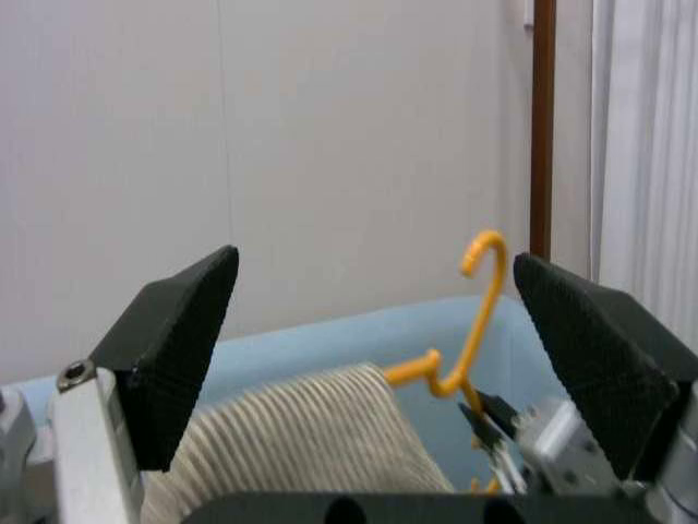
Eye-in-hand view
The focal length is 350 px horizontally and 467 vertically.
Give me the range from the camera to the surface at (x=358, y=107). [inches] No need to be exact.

31 inches

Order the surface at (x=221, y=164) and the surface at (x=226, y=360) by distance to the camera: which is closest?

the surface at (x=226, y=360)

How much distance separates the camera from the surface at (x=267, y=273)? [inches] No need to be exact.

29 inches

